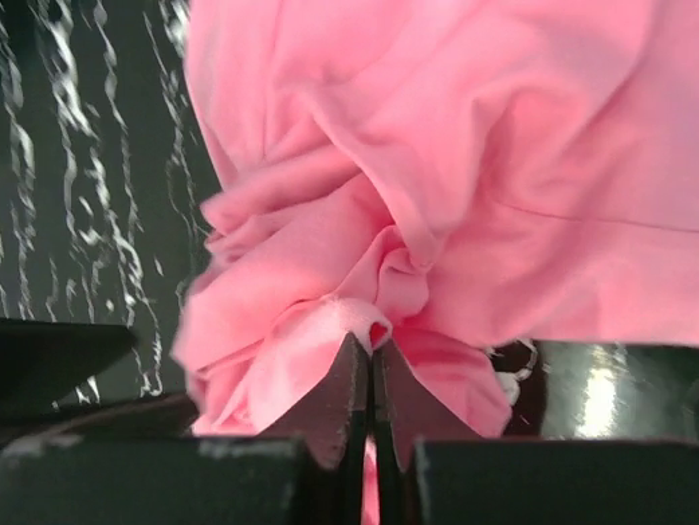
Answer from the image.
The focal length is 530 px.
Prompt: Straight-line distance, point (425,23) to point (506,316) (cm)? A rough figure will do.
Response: 13cm.

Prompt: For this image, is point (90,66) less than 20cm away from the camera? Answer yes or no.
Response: No.

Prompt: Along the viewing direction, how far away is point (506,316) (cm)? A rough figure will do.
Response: 22cm.

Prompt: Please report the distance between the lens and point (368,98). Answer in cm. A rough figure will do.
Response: 23cm.

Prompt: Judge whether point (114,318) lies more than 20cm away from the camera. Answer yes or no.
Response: Yes.

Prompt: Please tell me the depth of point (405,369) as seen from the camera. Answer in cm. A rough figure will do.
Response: 11cm.

